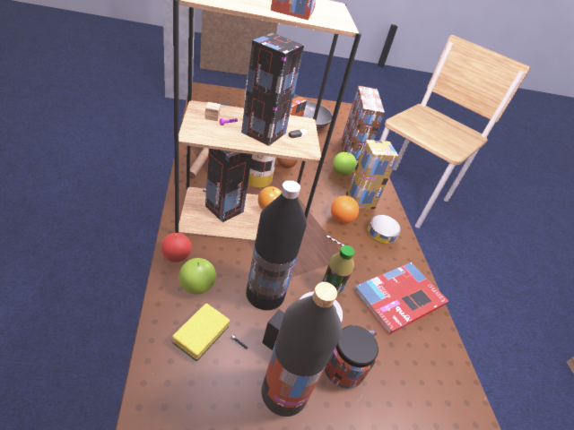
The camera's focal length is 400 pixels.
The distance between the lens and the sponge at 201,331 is 76.1cm.
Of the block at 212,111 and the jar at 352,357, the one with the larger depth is the block.
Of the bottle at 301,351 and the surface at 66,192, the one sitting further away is the surface at 66,192.
